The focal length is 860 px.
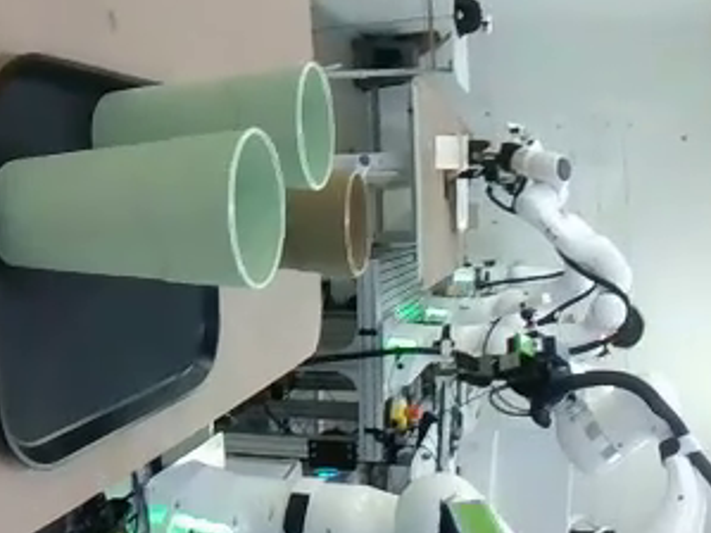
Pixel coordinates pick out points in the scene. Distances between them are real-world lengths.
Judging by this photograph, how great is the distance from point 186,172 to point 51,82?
16.6 centimetres

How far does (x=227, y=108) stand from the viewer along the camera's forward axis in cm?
54.8

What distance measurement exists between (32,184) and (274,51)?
610mm

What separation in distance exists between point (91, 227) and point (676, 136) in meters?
3.752

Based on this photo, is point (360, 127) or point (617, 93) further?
point (617, 93)

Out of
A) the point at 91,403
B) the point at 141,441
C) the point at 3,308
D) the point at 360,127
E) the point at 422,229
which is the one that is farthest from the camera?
the point at 360,127

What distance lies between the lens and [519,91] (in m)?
3.863

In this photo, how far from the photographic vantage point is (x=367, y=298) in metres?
2.258

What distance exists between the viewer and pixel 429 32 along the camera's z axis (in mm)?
3524

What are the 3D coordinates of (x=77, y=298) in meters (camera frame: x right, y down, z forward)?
(-0.191, 0.023, 0.575)

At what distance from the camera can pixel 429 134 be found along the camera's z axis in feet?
6.933

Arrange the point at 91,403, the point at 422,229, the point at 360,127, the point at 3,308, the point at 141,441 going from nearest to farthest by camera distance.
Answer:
the point at 3,308 < the point at 91,403 < the point at 141,441 < the point at 422,229 < the point at 360,127

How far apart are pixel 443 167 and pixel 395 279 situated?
35.8 cm

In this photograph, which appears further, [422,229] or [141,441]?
[422,229]

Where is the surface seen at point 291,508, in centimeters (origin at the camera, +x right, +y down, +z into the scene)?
(-7.2, 29.2, 101.5)

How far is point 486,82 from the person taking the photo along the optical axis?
3.877 meters

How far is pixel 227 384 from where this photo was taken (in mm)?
888

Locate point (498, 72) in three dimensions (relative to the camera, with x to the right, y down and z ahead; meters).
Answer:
(0.670, -0.877, 3.870)

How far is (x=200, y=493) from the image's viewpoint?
3.308ft

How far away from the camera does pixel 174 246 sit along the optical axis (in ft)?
1.418

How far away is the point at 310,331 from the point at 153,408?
57.5 centimetres

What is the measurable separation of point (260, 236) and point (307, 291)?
0.720 meters
